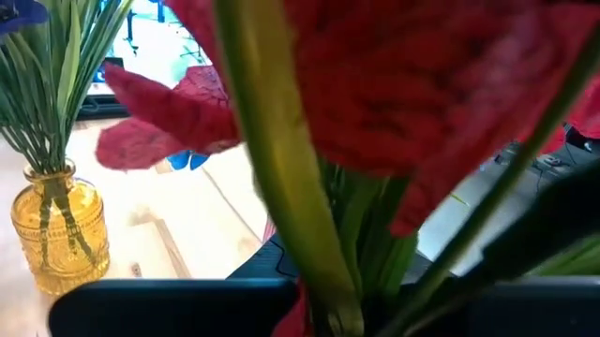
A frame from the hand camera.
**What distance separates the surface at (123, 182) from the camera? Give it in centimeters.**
43.8 cm.

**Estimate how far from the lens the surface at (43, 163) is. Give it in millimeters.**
238 mm.

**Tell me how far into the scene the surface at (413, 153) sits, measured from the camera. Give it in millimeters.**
61 mm.

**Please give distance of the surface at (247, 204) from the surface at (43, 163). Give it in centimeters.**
25.5 cm.

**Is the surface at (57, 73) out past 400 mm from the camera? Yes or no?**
No.

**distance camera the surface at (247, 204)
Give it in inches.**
17.8 in.

